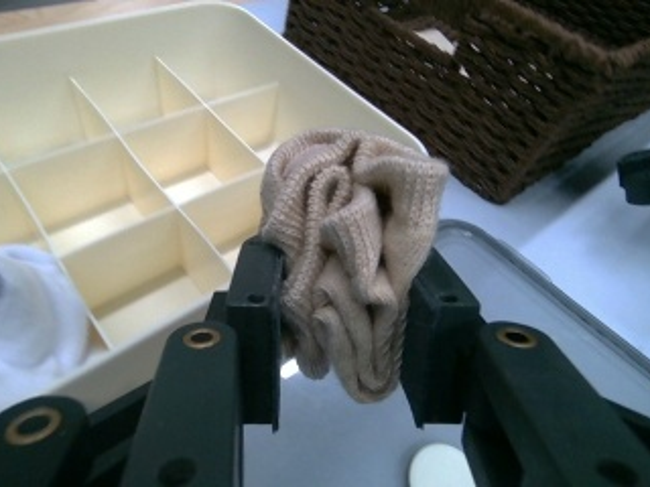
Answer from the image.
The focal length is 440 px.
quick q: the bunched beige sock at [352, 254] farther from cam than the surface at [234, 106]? No.
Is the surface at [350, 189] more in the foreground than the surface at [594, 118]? Yes.
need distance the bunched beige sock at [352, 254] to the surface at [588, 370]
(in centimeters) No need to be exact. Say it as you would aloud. Twenty-four centimetres.
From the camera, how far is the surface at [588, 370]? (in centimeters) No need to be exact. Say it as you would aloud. Twenty-six centimetres.
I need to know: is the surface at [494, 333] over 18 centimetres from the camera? No.
